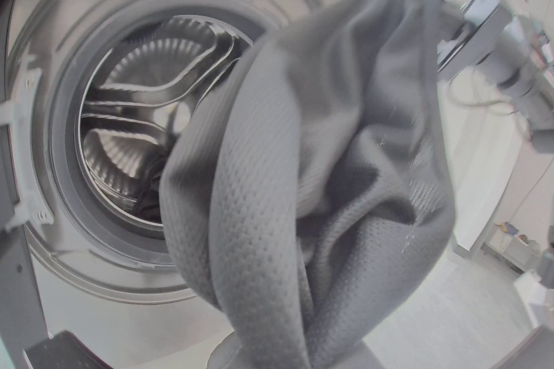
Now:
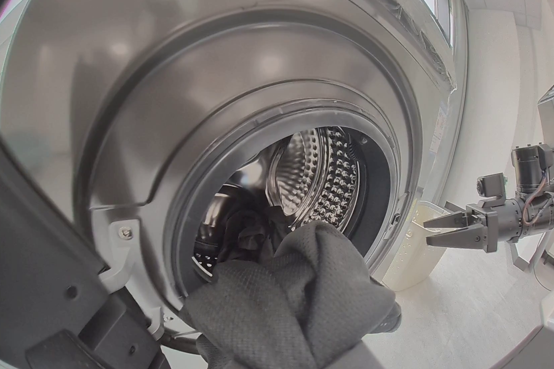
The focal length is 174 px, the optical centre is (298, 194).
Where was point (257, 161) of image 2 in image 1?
[185, 103]
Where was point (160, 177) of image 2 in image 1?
moved
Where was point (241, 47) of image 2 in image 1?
out of view
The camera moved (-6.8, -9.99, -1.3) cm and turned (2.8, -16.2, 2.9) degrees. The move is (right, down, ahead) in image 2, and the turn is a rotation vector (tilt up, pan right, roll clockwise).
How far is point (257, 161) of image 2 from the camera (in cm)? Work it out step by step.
In image 1: (185, 103)
Lens distortion: too large to triangulate
Depth ≈ 41.2 cm
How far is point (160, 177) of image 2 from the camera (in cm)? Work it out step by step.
In image 1: it moved, so can't triangulate
Depth ≈ 8.9 cm
